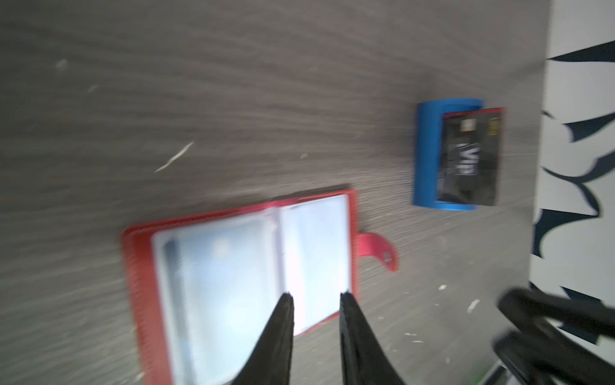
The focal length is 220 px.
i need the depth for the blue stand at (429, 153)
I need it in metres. about 0.218 metres
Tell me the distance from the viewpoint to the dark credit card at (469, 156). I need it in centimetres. about 20.7 centimetres
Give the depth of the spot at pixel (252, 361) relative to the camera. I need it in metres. about 0.062 metres
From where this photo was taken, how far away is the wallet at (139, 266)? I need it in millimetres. about 114 millimetres
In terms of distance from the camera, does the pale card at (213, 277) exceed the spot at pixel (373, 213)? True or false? false
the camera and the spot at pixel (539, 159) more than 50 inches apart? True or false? false
